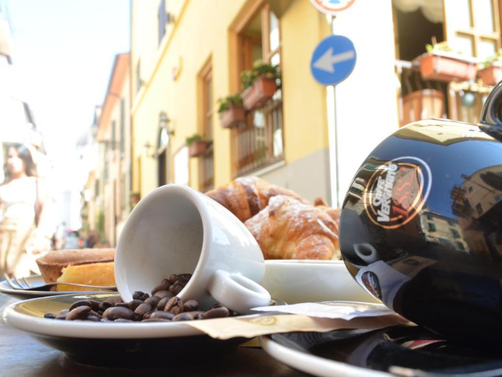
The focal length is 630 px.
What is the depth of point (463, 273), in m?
0.254
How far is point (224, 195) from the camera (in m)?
0.639
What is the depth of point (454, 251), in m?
0.256
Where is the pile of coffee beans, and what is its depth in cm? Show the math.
Pixel: (143, 305)
Endpoints: (44, 315), (233, 313)
Apparent size = √((233 - 44)² + (315 - 313)²) = 189 px
Actual size ≈ 9.1 cm
Distance = focal length × actual size / apparent size = 630 × 9.1 / 189 = 30.3 cm
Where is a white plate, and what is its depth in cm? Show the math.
Pixel: (112, 333)
Endpoints: (2, 316), (244, 341)
Apparent size = √((244 - 2)² + (341 - 316)²) = 243 px
Actual size ≈ 10.7 cm
Distance = focal length × actual size / apparent size = 630 × 10.7 / 243 = 27.7 cm
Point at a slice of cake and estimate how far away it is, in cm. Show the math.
Pixel: (70, 259)
Endpoints: (38, 267), (114, 253)
Apparent size = √((114 - 38)² + (267 - 253)²) = 77 px
Actual size ≈ 6.3 cm
Distance = focal length × actual size / apparent size = 630 × 6.3 / 77 = 51.5 cm
